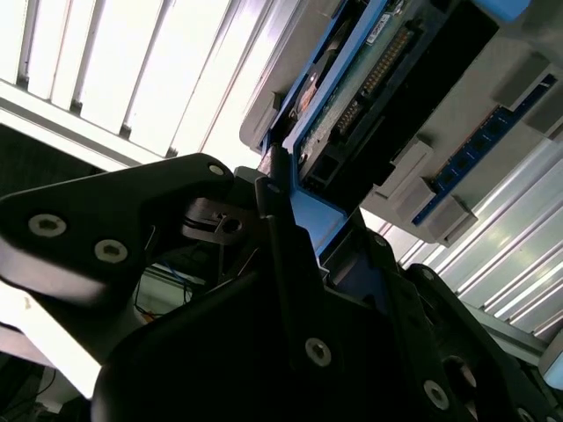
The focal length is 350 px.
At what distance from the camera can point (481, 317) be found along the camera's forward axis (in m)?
0.382

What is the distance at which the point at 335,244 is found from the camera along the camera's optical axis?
0.460 feet

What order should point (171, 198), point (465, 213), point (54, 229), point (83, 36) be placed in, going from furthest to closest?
point (465, 213)
point (83, 36)
point (171, 198)
point (54, 229)

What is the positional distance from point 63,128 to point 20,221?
257mm

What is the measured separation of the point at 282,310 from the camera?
0.072 meters

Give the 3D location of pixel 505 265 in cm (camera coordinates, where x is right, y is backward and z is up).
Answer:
(22.2, -34.1, -5.6)

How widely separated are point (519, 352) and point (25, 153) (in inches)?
55.61

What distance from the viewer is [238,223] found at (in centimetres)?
11.5

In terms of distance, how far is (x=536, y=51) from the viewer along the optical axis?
23.3 cm

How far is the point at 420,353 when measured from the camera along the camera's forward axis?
3.08 inches

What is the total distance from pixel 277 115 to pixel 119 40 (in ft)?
0.413

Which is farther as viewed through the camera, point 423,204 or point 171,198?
point 423,204

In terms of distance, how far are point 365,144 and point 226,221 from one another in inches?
2.17

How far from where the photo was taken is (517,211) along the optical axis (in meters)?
0.308

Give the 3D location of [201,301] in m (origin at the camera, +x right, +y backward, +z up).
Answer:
(-0.017, -0.074, -0.020)

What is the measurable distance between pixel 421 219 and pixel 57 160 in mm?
1250

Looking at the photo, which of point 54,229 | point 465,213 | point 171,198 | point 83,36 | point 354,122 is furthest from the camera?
point 465,213

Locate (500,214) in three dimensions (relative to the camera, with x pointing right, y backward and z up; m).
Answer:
(0.197, -0.309, -0.005)

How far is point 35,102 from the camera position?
267 millimetres

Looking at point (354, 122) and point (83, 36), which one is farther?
point (83, 36)

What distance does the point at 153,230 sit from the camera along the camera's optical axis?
0.094 metres
